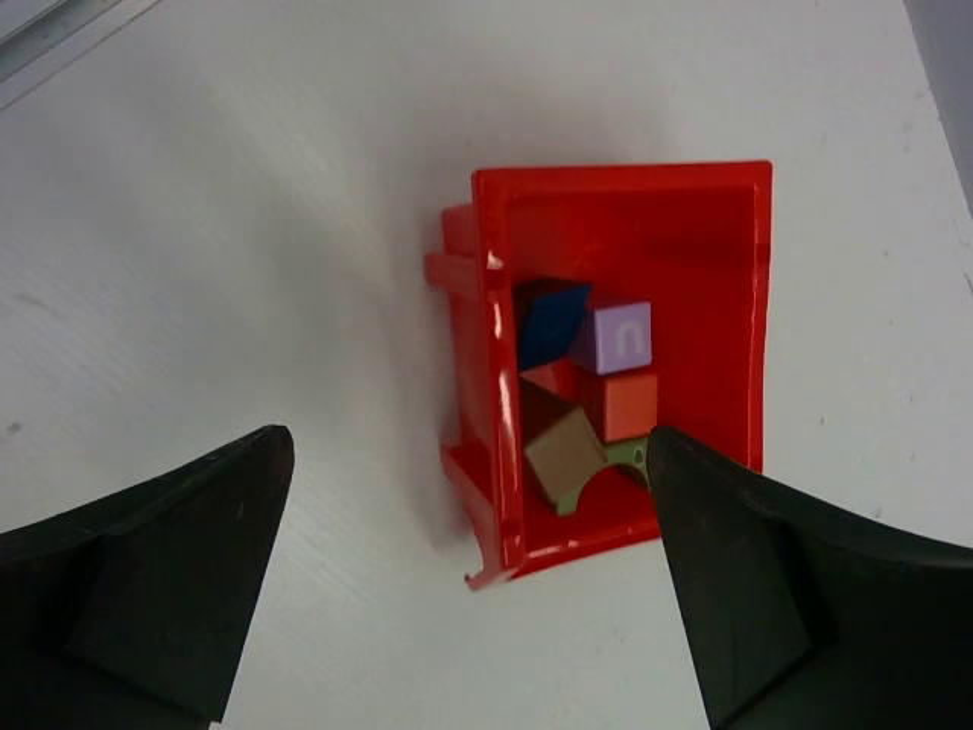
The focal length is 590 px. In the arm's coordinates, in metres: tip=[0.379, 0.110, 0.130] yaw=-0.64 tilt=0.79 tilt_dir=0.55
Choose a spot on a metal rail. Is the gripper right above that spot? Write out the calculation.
Metal rail: at (61, 31)
Going straight down, the gripper lands at: (374, 391)
Offset right in the picture ≈ -0.107 m
Offset up in the picture ≈ 0.131 m
Picture right, in the arm's axes = (cos(yaw), sin(yaw)) = (cos(-0.64), sin(-0.64)) = (0.802, -0.597)
Picture up, in the arm's axes = (-sin(yaw), cos(yaw)) = (0.597, 0.802)
Move = offset right × picture right + offset up × picture up = -0.107 × (0.802, -0.597) + 0.131 × (0.597, 0.802) = (-0.008, 0.169) m
Goal = tip + move = (0.379, 0.110) + (-0.008, 0.169) = (0.371, 0.279) m
Distance to move = √((-0.008)² + 0.169²) = 0.169 m
Lined up (within 0.02 m)? 0.169 ≥ 0.02, so no
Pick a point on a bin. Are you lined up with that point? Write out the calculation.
Bin: at (700, 228)
Going straight down, the gripper lands at: (374, 391)
Offset right in the picture ≈ 0.137 m
Offset up in the picture ≈ 0.074 m
Picture right, in the arm's axes = (cos(yaw), sin(yaw)) = (cos(-0.64), sin(-0.64)) = (0.802, -0.597)
Picture up, in the arm's axes = (-sin(yaw), cos(yaw)) = (0.597, 0.802)
Move = offset right × picture right + offset up × picture up = 0.137 × (0.802, -0.597) + 0.074 × (0.597, 0.802) = (0.154, -0.022) m
Goal = tip + move = (0.379, 0.110) + (0.154, -0.022) = (0.533, 0.088) m
Distance to move = √(0.154² + (-0.022)²) = 0.156 m
Lined up (within 0.02 m)? 0.156 ≥ 0.02, so no
